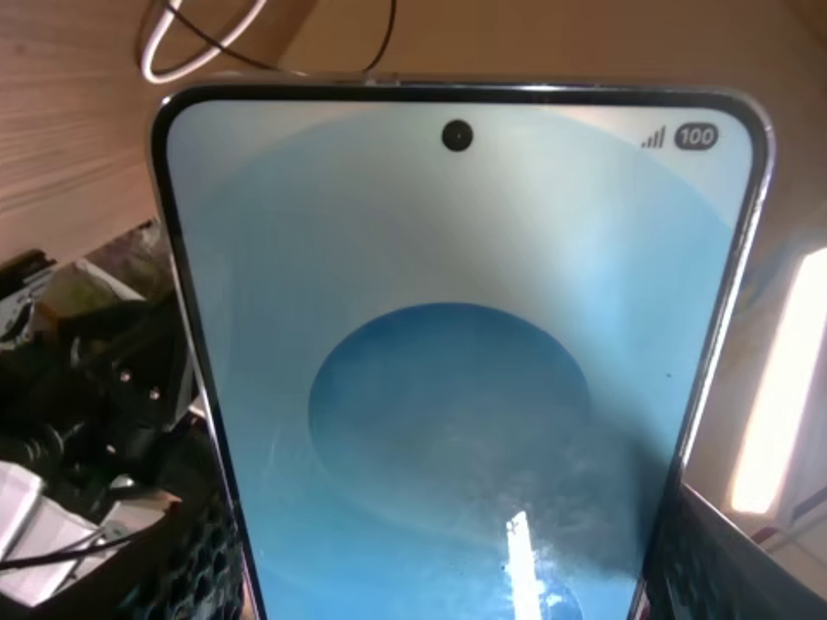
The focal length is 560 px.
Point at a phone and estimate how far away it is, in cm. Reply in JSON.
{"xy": [460, 247], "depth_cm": 6.8}
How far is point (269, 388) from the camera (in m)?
0.08
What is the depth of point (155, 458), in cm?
45.1
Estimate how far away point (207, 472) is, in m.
0.45
